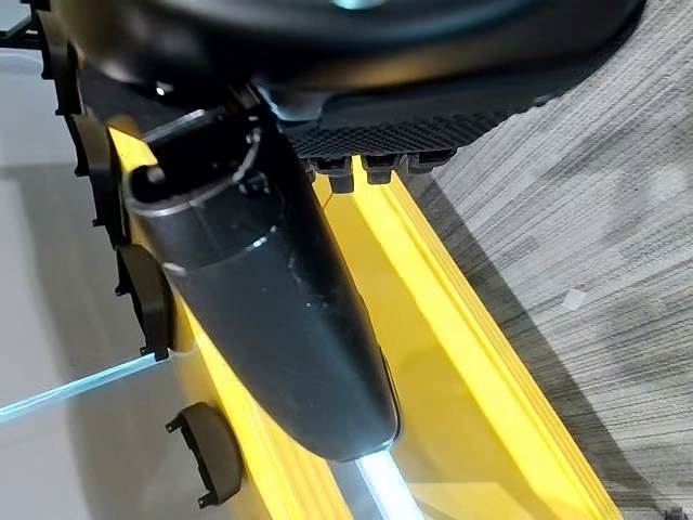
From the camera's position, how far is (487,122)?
0.060 metres

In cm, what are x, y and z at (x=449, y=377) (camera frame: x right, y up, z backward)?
(20.7, -21.6, -64.1)

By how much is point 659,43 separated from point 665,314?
42.4cm

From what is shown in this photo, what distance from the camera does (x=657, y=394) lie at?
572mm

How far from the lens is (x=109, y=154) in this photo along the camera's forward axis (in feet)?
1.882

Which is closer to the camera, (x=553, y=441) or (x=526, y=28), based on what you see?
(x=526, y=28)

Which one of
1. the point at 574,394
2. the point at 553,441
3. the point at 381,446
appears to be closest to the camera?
the point at 381,446

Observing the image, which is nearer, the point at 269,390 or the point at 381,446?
the point at 269,390

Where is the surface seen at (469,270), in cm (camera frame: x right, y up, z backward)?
(30.8, -0.6, -80.9)

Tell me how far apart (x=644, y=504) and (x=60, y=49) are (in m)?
1.448

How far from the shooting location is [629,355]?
59.4cm

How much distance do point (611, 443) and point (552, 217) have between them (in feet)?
1.528

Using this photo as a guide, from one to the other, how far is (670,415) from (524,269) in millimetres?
348

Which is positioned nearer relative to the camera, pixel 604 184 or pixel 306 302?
pixel 306 302

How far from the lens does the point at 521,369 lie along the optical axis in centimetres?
55.9

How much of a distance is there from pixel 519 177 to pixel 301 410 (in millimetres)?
741

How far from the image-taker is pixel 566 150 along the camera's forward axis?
60.5cm

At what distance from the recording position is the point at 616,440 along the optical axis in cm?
63.4

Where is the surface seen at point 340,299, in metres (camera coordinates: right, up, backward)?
(-0.001, -0.006, -0.067)

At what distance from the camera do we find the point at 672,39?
46.5cm

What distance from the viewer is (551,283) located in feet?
2.207

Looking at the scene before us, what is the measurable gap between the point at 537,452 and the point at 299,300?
64.4 cm

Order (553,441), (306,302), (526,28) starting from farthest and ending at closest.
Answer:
(553,441) > (306,302) > (526,28)
